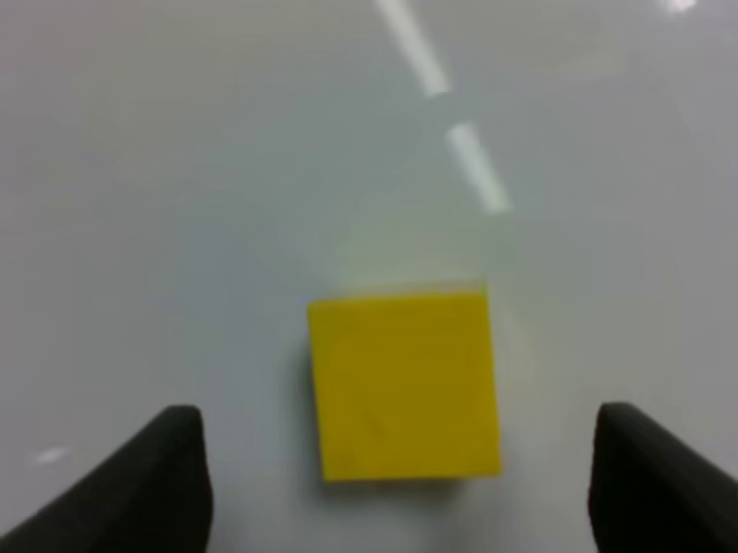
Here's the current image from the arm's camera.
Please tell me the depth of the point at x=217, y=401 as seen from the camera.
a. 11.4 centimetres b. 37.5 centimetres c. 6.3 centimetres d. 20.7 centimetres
d.

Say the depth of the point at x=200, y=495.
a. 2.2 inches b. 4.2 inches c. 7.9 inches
b.

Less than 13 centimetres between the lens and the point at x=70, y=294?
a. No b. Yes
a.

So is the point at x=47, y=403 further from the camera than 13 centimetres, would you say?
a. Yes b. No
a.

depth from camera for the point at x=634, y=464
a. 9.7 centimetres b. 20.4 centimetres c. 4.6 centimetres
a.

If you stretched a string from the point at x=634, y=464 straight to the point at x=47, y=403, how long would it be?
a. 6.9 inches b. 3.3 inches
a.

